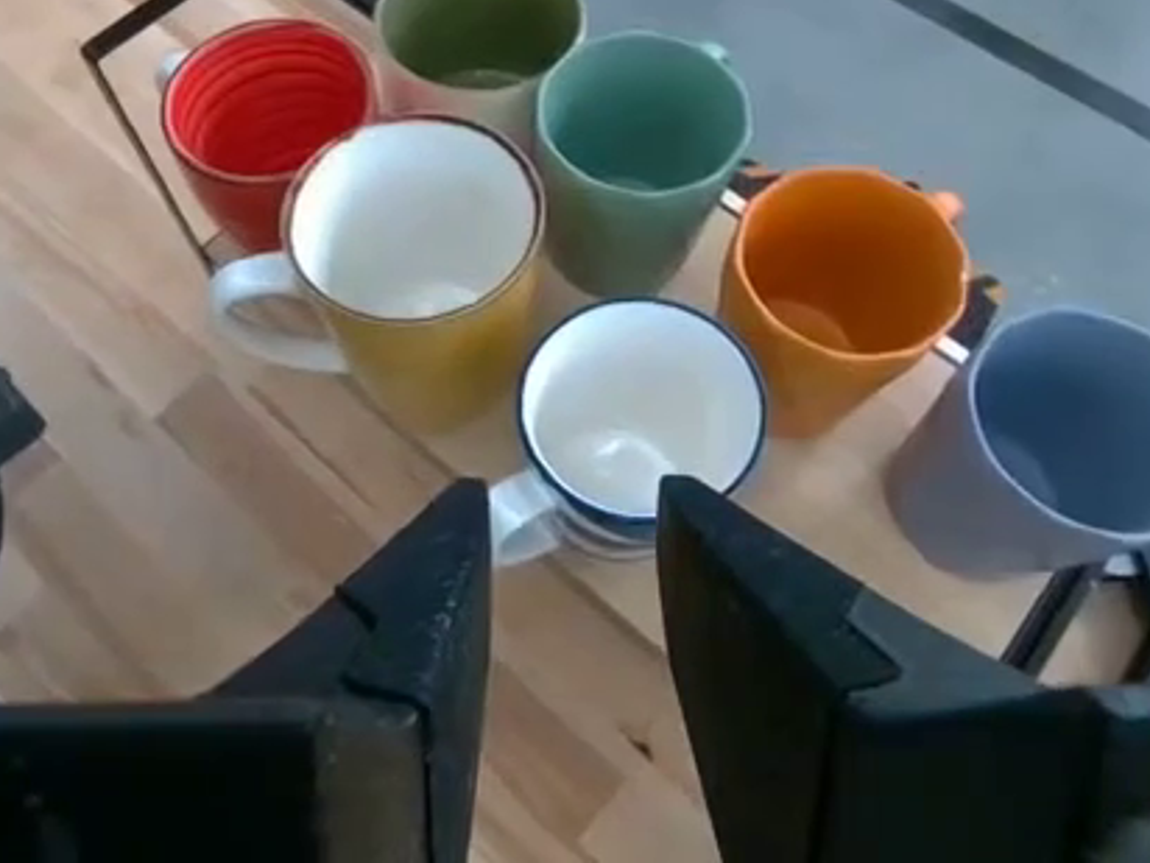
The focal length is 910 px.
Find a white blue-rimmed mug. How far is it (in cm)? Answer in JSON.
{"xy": [640, 403], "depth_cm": 37.1}
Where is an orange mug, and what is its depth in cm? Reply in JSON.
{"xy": [847, 261], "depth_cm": 39.3}
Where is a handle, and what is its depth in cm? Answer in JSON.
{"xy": [523, 501], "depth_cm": 30.4}
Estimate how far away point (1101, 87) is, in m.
1.672
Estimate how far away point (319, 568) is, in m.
0.435
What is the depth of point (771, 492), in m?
0.404
